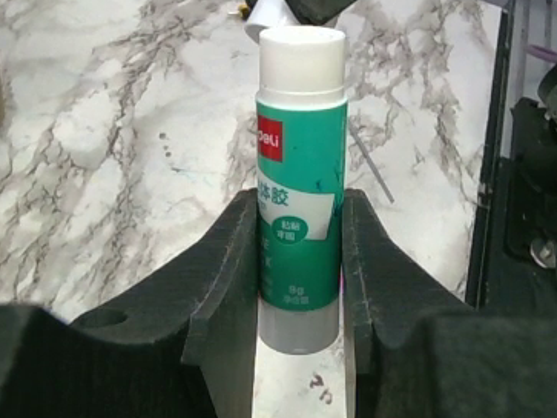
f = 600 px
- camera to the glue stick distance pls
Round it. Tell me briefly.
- 12 cm, roughly.
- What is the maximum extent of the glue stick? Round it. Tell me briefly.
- Roughly 7 cm.
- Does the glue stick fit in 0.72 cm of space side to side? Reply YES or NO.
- NO
